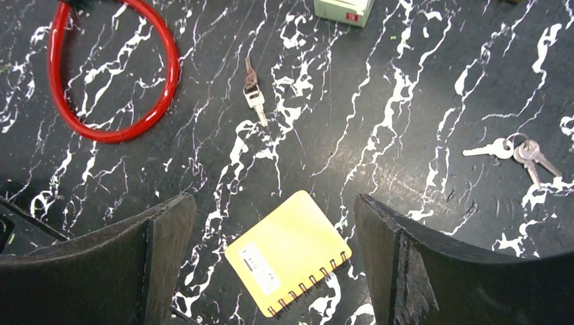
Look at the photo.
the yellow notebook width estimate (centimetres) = 10.4
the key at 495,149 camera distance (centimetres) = 27.7
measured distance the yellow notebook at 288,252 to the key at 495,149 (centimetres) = 22.1
